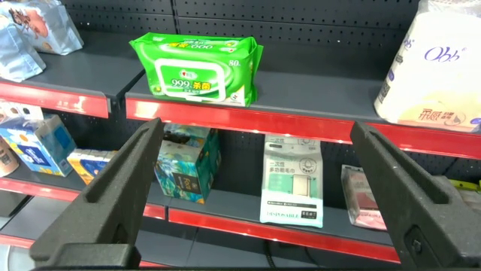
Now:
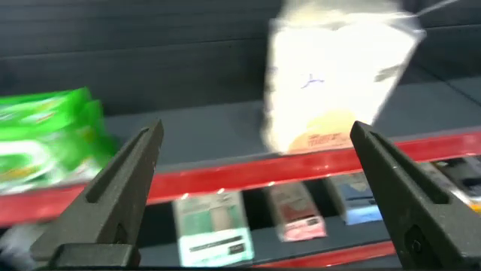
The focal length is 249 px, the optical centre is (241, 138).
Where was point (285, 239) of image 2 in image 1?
[356, 222]
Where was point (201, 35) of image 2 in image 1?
[329, 19]
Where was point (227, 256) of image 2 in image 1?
[299, 218]
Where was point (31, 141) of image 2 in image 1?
[220, 63]
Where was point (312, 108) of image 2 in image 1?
[434, 82]
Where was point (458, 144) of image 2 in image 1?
out of view
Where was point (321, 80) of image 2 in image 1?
[456, 55]
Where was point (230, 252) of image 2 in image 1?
[302, 215]
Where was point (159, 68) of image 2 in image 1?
[284, 44]
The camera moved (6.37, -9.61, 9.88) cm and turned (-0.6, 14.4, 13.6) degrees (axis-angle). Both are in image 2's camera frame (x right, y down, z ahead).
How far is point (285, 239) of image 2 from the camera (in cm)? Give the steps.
In image 1: (356, 222)
Lens distortion: small
With the camera's turn undone = (356, 222) rotated by (0.6, -14.4, -13.6) degrees = (301, 192)
Disparity in y = 192 - 239 = -47 px
Pixels from centre = 192 - 138 = 54 px
Depth = (focal length × move down - pixels from centre × move ahead) / disparity = (249 × (-9.61) - 54 × 9.88) / (-47) = (-2392.89 - 533.52) / (-47) = -2926.41 / (-47) = 62.3 cm
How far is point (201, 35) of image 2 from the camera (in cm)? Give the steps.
In image 1: (329, 19)
Lens distortion: small
With the camera's turn undone = (329, 19) rotated by (0.6, -14.4, -13.6) degrees = (235, 11)
Disparity in x = 235 - 201 = 34 px
Pixels from centre = 235 - 241 = -6 px
Depth = (focal length × move right - pixels from centre × move ahead) / disparity = (249 × 6.37 - (-6) × 9.88) / 34 = (1586.13 - (-59.28)) / 34 = 1645.41 / 34 = 48.4 cm
